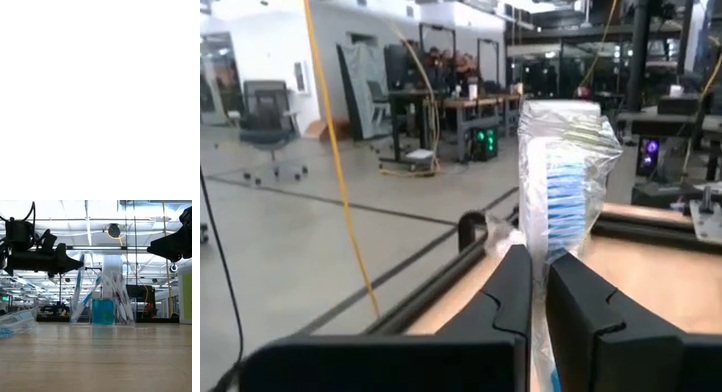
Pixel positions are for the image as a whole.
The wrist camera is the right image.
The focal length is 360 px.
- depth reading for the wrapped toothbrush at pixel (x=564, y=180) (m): 0.10
